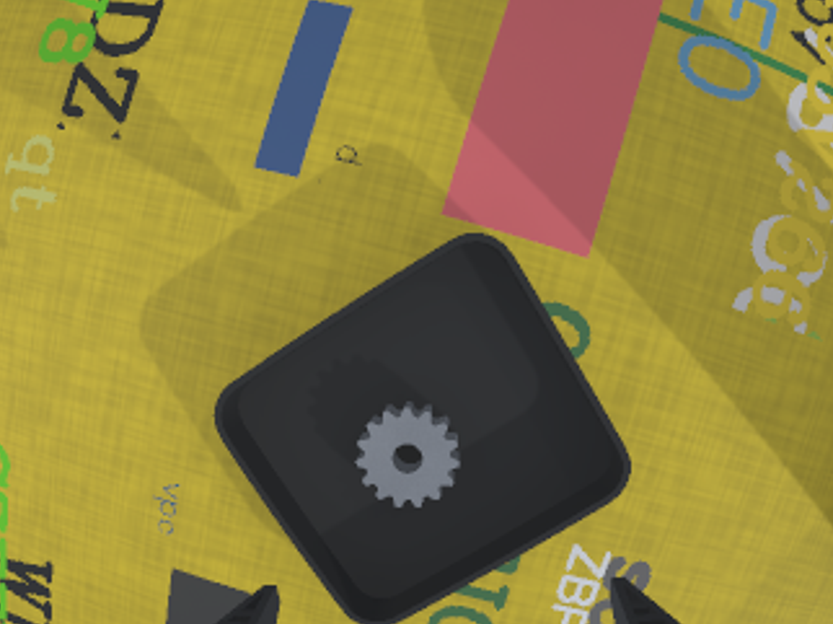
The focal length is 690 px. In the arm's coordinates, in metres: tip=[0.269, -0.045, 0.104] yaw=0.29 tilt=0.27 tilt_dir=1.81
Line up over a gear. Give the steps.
Gear: at (402, 472)
Going straight down, the gripper lands at: (447, 505)
Gap right in the picture ≈ -0.013 m
Gap up in the picture ≈ 0.015 m
Picture right, in the arm's axes = (cos(yaw), sin(yaw)) = (cos(0.29), sin(0.29)) = (0.958, 0.286)
Picture up, in the arm's axes = (-sin(yaw), cos(yaw)) = (-0.286, 0.958)
Move = gap right × picture right + gap up × picture up = -0.013 × (0.958, 0.286) + 0.015 × (-0.286, 0.958) = (-0.017, 0.011) m
Goal = tip + move = (0.269, -0.045) + (-0.017, 0.011) = (0.252, -0.034) m
Length of the move = √((-0.017)² + 0.011²) = 0.02025 m
Lined up to begin with (within 0.02 m)? 0.02025 ≥ 0.02, so no
